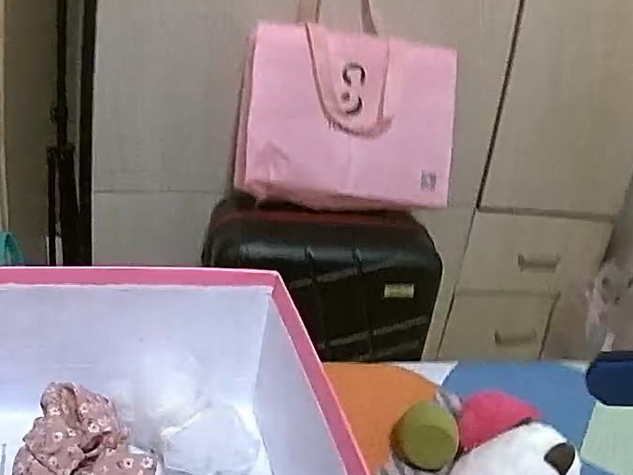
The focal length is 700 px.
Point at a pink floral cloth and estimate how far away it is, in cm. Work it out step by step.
Position in the image: (78, 449)
Endpoints: (15, 457), (156, 463)
Span in the image = sqrt((156 - 15)^2 + (463 - 457)^2) = 141 px
True span: about 7.7 cm
Depth = focal length * true span / span in the image = 700 * 7.7 / 141 = 38.2 cm
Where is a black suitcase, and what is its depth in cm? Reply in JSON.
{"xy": [358, 275], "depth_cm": 101.6}
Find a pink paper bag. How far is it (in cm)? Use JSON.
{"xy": [348, 119], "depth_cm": 99.5}
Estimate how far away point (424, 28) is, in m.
1.044
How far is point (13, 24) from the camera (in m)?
1.053
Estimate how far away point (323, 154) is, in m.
0.999
